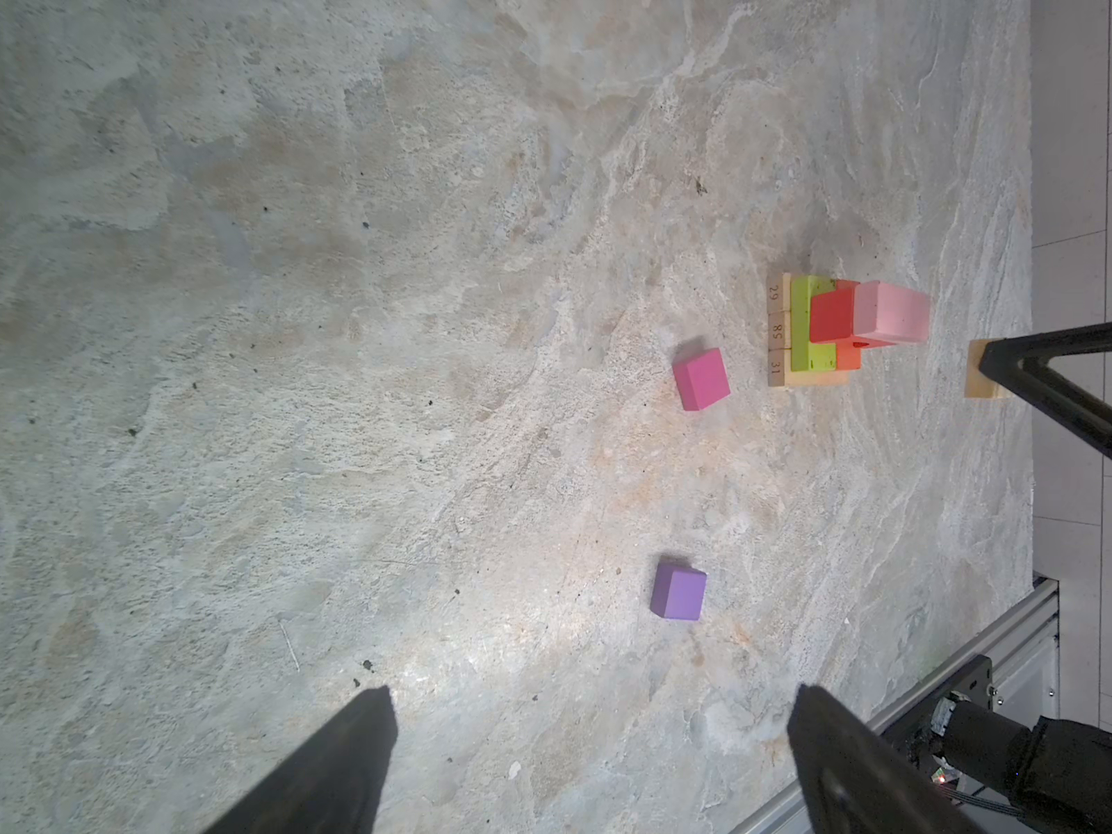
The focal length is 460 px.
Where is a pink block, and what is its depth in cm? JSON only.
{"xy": [702, 374], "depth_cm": 29.5}
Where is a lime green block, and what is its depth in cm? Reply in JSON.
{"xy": [813, 357], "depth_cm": 32.5}
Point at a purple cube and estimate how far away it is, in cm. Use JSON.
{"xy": [679, 583], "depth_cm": 29.4}
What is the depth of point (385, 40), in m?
0.213
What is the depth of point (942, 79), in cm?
44.0
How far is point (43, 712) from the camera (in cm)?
16.9
